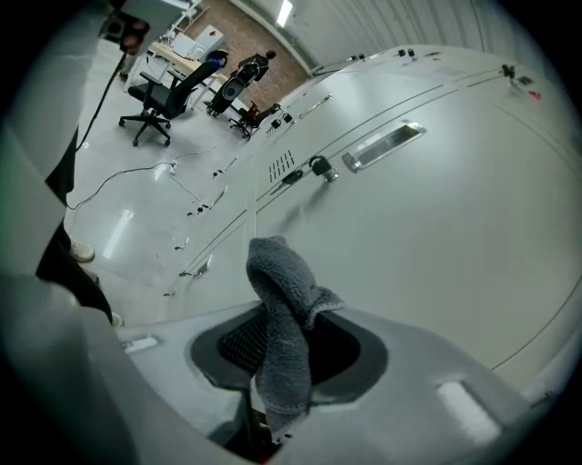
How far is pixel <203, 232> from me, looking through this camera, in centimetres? about 46.8 cm
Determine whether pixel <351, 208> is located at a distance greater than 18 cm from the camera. no
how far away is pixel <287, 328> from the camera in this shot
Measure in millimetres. about 78 mm
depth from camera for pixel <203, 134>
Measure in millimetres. about 1716 mm
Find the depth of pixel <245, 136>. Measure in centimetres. about 299.8 cm
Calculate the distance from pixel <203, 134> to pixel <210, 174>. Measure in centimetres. about 97.8 cm
